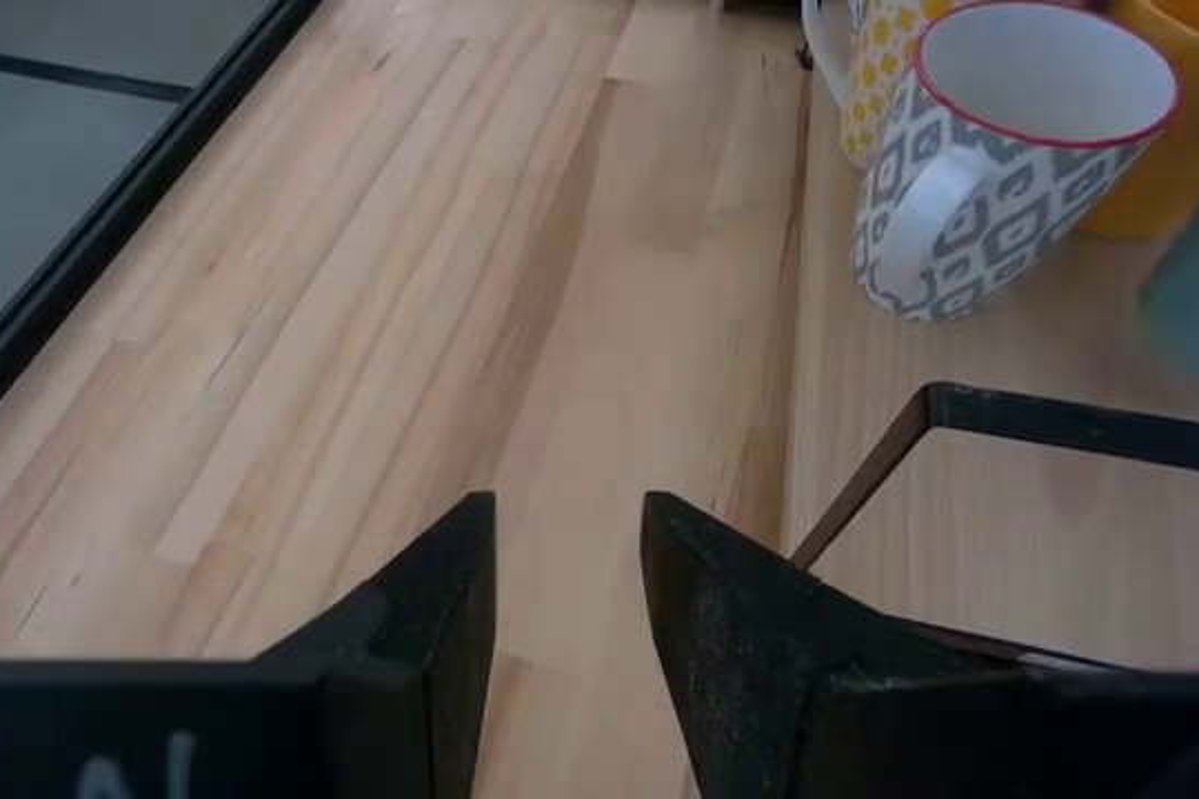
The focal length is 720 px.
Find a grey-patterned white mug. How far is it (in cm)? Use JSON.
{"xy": [1002, 134], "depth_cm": 23.4}
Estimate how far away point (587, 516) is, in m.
0.333
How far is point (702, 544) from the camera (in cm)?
8.6
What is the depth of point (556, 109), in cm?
48.9
